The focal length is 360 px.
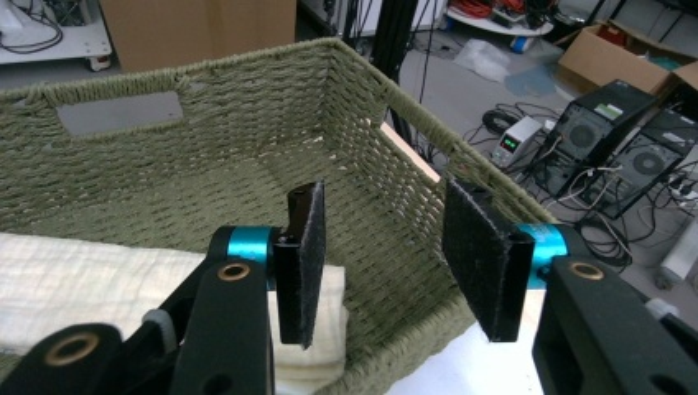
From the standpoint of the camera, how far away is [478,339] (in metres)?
0.28

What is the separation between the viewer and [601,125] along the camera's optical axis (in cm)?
120.2

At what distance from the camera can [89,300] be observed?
22.9 cm

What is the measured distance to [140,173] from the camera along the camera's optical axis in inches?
12.51

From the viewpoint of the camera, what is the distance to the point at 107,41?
1468 millimetres

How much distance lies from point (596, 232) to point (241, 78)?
1.47 metres

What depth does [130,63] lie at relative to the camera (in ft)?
4.59

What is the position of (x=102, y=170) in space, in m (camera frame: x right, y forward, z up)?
(-0.203, 0.293, 0.022)

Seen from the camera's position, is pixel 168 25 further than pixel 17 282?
Yes

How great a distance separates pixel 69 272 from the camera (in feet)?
0.79

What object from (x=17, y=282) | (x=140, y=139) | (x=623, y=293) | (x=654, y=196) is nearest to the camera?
(x=623, y=293)

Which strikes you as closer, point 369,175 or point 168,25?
point 369,175

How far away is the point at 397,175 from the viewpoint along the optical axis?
1.052ft

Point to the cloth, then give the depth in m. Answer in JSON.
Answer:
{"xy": [101, 285], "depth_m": 0.237}

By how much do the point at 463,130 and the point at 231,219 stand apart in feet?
5.12

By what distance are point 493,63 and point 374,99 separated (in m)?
2.20

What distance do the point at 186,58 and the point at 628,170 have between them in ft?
5.66

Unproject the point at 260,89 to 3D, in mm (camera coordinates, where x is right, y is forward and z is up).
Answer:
(-80, 325, 97)
